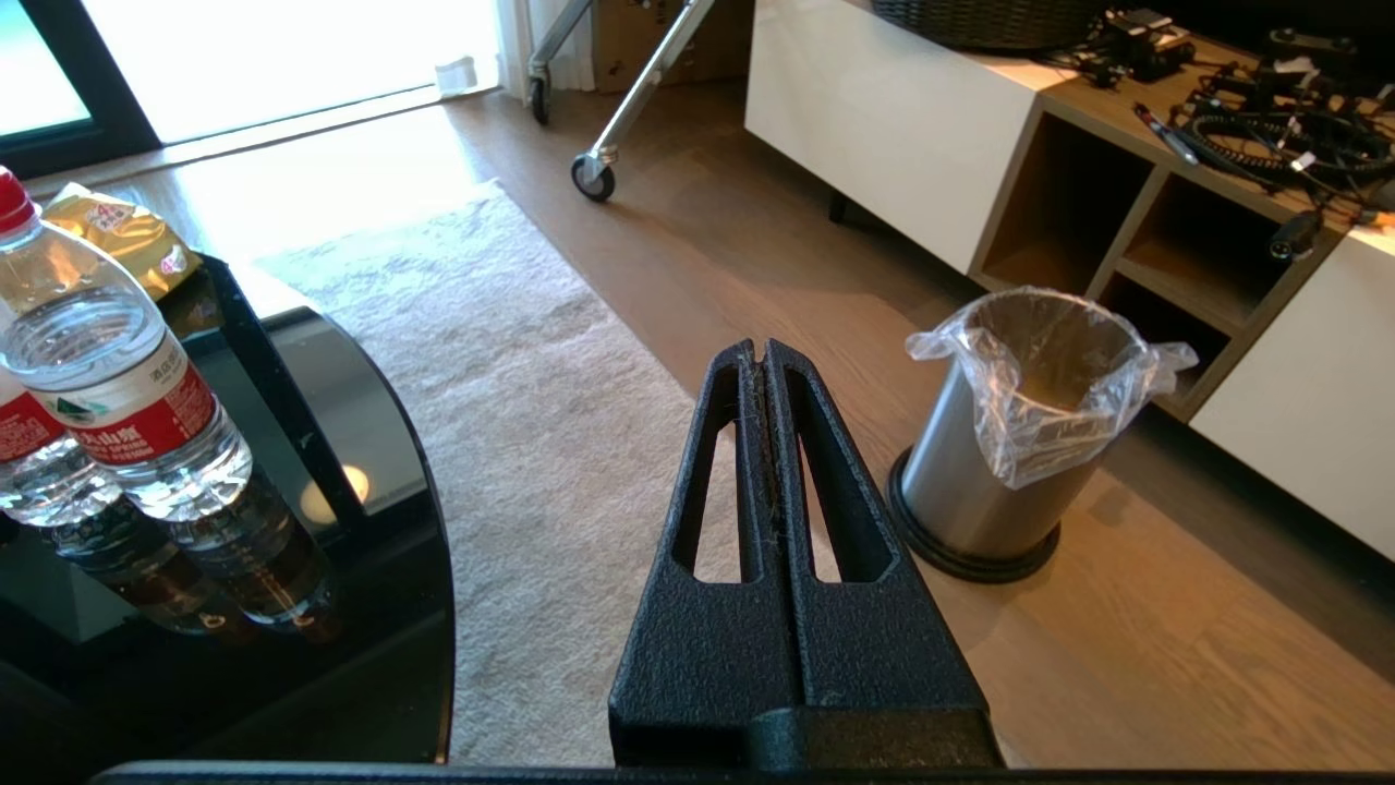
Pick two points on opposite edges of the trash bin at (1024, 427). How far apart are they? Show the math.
Real span ~ 24.6 cm
Opposite edges: (908, 340), (1088, 476)
Apparent span = sqrt((1088 - 908)**2 + (476 - 340)**2) = 226 px
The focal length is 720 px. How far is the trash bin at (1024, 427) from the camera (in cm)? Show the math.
Depth = focal length * real span / apparent span = 720 * 24.6 / 226 = 78.4 cm
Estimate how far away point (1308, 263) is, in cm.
74.9
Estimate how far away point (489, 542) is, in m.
0.920
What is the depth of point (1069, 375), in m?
0.836
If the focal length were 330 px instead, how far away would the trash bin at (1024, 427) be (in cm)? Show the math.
Depth = focal length * real span / apparent span = 330 * 24.6 / 226 = 35.9 cm
